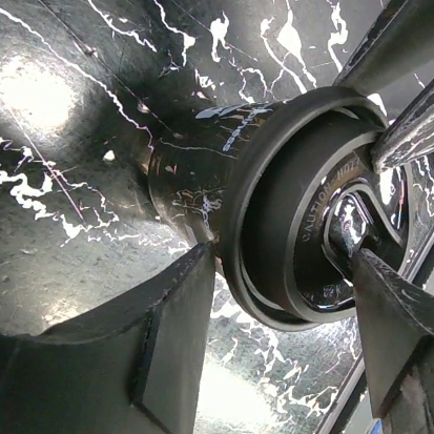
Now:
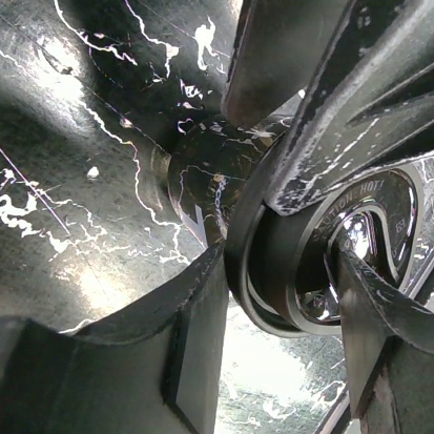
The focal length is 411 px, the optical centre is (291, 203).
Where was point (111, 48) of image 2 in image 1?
[133, 33]
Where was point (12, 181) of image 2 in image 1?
[29, 159]
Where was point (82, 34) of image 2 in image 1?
[107, 17]
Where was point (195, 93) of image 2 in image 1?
[209, 83]
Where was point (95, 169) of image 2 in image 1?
[111, 153]
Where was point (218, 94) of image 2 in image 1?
[229, 86]
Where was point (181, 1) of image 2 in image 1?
out of view
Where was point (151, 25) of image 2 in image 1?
[171, 14]
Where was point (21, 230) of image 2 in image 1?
[35, 212]
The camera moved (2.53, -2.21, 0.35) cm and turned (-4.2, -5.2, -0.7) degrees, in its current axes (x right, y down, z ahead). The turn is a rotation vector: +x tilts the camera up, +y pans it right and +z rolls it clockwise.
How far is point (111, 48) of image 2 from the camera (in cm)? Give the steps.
Match in image 1: (133, 33)
Lens distortion: small
Corrected for the turn = (133, 33) rotated by (4.2, 5.2, 0.7) degrees = (172, 1)
Parallax in x = 172 - 111 = 61 px
Pixels from centre = 172 - 291 = -119 px
Depth = (focal length × move right - pixels from centre × move ahead) / parallax = (411 × 2.53 - (-119) × 0.35) / 61 = (1039.83 - (-41.65)) / 61 = 1081.48 / 61 = 17.7 cm
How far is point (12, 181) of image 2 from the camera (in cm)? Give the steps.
Match in image 1: (29, 159)
Lens distortion: too large to triangulate
Depth ≈ 16.8 cm
